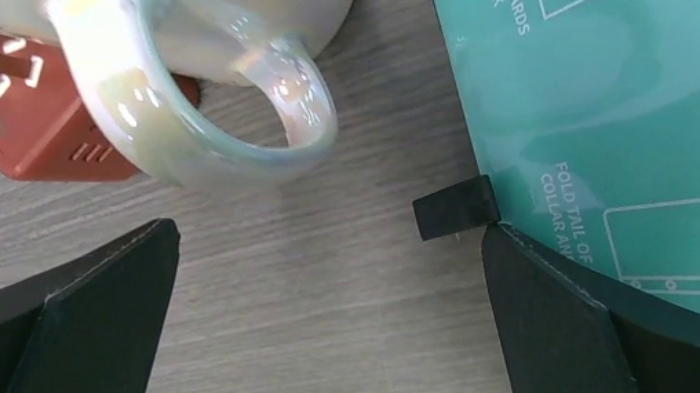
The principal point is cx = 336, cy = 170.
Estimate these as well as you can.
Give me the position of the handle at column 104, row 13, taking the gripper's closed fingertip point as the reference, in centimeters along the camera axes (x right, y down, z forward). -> (-4.1, -4.8, -4.8)
